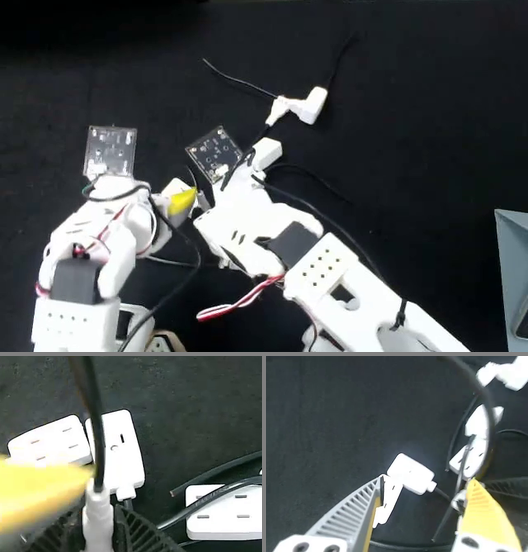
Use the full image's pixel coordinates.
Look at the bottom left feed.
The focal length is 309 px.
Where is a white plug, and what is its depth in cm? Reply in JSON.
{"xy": [97, 543], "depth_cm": 12.8}
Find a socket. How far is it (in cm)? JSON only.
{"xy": [118, 447], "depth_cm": 18.5}
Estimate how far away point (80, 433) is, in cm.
19.1
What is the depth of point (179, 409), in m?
0.212
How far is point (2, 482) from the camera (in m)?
0.083
